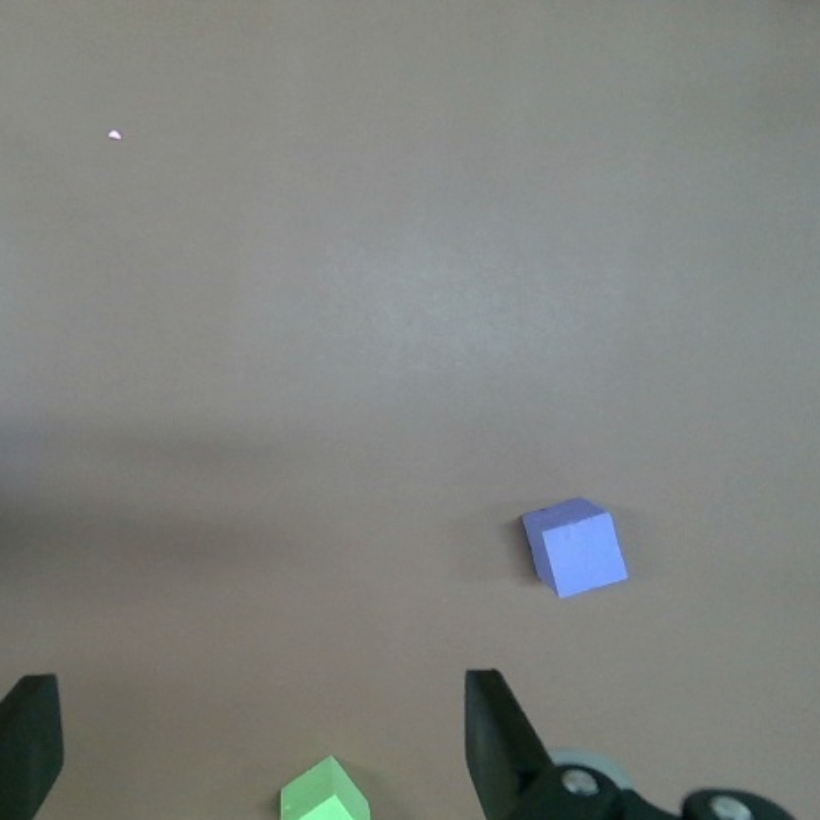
Query: Given a maximum jaw aperture of 3 centimetres, is the blue block @ (577, 552) narrow enough to be grasped between the jaws? (Y/N)
Result: N
Query: Tell me: right or left, which way does the blue block @ (577, 552) have to move to be centred across the width of the photo?
Result: Left
